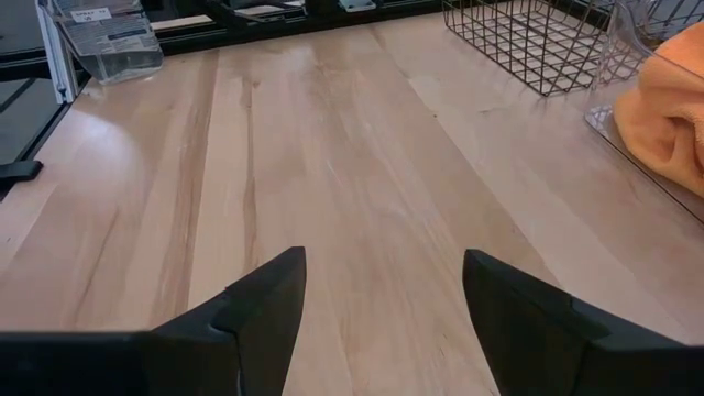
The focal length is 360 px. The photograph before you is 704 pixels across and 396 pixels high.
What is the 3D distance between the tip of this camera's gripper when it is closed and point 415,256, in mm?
144

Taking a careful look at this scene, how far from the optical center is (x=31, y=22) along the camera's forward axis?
0.563 metres

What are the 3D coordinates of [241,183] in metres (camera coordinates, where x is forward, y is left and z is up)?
(0.318, 0.100, 0.015)

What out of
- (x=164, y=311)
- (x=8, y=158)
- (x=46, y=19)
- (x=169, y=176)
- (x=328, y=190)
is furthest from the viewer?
(x=46, y=19)

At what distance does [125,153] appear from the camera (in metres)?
0.366

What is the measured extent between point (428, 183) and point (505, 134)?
0.103 m

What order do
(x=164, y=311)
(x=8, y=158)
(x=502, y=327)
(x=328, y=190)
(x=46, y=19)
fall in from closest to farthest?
(x=502, y=327)
(x=164, y=311)
(x=328, y=190)
(x=8, y=158)
(x=46, y=19)

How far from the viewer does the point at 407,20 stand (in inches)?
22.90

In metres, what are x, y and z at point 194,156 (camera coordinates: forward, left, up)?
(0.352, 0.158, 0.043)

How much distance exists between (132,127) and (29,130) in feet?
0.418

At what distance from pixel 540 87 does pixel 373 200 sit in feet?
0.818

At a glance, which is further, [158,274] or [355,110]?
[355,110]

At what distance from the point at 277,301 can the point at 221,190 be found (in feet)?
0.846

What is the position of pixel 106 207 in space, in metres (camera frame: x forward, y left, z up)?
(0.308, 0.216, -0.006)

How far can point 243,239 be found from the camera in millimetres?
271

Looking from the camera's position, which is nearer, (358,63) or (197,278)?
(197,278)

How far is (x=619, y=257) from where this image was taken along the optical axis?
23.5 cm

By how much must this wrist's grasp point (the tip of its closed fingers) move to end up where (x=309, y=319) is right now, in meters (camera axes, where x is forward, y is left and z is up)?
(0.111, 0.038, -0.055)

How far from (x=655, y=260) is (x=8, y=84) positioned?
0.781 m

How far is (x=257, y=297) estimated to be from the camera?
2.80 inches

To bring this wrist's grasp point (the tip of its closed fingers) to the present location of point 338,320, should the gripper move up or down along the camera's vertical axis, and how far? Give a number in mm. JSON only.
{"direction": "down", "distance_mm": 55}

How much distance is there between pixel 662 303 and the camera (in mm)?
211

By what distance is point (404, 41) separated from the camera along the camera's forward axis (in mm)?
519

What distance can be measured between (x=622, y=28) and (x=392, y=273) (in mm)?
286

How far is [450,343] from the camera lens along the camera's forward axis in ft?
0.667

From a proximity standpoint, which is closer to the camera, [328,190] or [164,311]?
[164,311]

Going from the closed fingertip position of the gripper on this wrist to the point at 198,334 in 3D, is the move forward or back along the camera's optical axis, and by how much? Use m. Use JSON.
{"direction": "back", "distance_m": 0.052}
